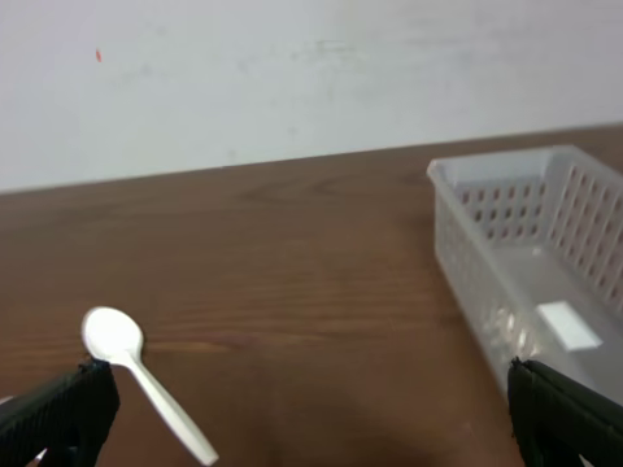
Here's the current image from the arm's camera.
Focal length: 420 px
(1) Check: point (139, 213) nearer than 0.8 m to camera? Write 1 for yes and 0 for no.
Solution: 1
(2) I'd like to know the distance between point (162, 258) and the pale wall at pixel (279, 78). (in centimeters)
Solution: 28 cm
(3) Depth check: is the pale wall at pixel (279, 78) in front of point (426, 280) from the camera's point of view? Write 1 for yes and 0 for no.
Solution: 0
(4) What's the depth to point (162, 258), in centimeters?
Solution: 42 cm
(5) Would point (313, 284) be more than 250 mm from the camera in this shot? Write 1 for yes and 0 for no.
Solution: 1
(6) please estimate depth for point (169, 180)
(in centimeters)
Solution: 57 cm
